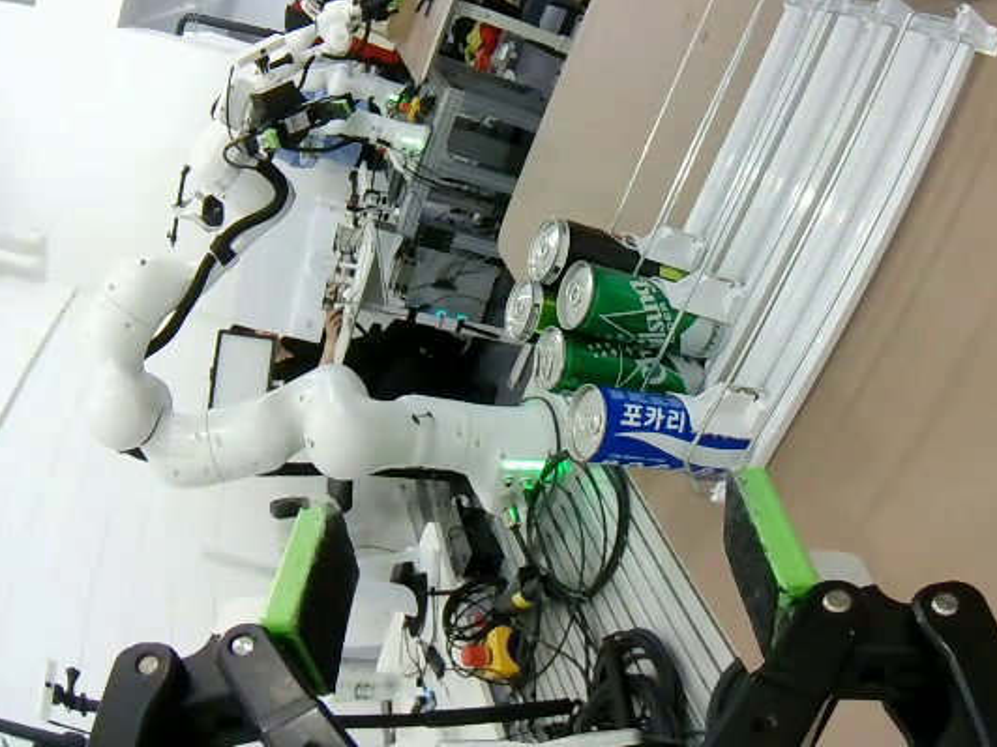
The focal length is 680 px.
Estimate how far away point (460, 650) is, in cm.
107.3
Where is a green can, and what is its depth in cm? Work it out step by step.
Location: (608, 306)
Edge pixels: (633, 346), (650, 279)
Apparent span = sqrt((650 - 633)^2 + (346 - 279)^2) = 69 px
Physical span ≈ 5.2 cm
Distance from the camera = focal length * physical span / apparent span = 680 * 5.2 / 69 = 51.2 cm
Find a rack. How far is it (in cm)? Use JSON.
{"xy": [840, 115], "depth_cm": 47.6}
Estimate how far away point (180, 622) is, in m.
2.336
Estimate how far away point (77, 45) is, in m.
2.934
